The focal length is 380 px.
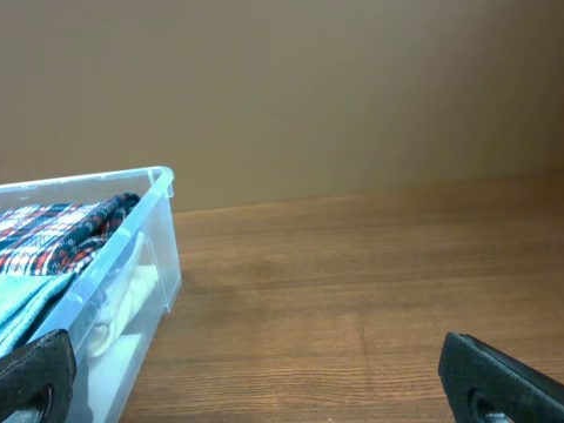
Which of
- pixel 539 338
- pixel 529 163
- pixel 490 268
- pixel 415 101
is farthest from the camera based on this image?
pixel 529 163

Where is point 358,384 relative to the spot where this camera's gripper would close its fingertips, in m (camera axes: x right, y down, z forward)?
(0.065, 0.104, 0.212)

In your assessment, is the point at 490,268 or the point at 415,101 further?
the point at 415,101

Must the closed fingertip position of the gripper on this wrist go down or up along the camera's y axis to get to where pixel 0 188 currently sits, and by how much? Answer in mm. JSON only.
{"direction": "up", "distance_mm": 62}

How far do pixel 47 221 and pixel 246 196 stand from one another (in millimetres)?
322

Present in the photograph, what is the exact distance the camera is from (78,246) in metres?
0.31

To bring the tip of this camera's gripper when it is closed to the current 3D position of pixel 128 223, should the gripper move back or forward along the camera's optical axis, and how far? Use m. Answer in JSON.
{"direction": "forward", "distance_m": 0.214}

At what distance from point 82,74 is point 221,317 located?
402 mm

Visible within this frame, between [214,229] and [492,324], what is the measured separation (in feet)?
1.24

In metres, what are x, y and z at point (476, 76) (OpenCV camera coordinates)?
(0.276, -0.192, 0.550)

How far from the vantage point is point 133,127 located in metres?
0.57

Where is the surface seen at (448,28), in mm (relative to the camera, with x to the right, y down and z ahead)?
(224, -247, 519)

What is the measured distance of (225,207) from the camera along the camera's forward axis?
0.64m

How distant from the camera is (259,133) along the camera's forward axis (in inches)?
22.79

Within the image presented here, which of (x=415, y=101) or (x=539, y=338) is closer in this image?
(x=539, y=338)

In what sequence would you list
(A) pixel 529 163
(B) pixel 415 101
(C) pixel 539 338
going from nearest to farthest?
(C) pixel 539 338, (B) pixel 415 101, (A) pixel 529 163

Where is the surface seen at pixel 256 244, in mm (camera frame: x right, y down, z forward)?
(-35, 46, 522)

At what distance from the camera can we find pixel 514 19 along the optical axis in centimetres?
51.6

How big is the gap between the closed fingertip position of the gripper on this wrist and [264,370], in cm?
25.5

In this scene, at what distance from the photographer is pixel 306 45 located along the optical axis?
1.715ft

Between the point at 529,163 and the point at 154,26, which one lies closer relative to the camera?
the point at 154,26

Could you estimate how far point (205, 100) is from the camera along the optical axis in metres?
0.55

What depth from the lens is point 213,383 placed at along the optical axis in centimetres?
32.2

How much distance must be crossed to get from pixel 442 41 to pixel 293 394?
1.598ft

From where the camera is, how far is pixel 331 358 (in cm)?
33.2

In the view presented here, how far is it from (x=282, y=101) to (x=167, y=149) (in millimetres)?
193

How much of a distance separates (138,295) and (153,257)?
0.05m
